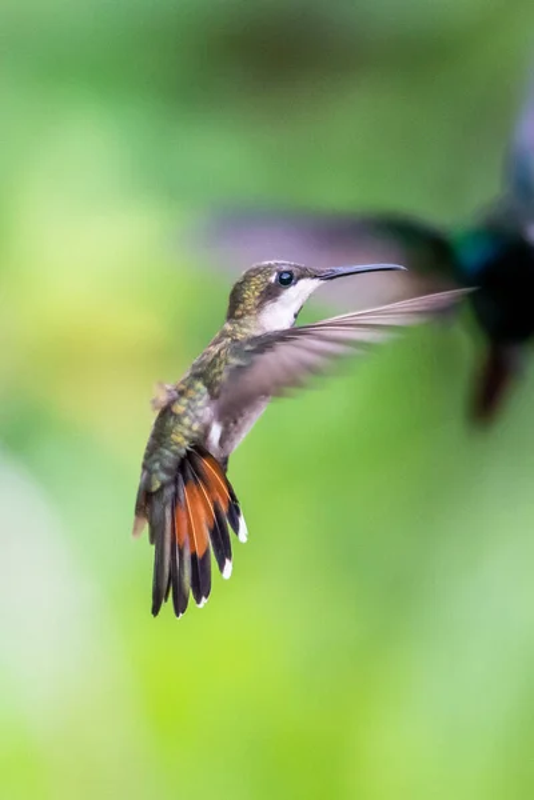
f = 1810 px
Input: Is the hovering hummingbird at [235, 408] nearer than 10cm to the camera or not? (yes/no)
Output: No.
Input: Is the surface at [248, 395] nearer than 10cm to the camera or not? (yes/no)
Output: No.
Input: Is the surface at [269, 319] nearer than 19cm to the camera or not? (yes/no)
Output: No.
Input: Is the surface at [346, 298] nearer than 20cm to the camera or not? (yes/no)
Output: No.
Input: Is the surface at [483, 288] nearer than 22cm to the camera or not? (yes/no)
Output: No.
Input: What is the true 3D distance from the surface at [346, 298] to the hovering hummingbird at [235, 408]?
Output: Approximately 8.6cm.
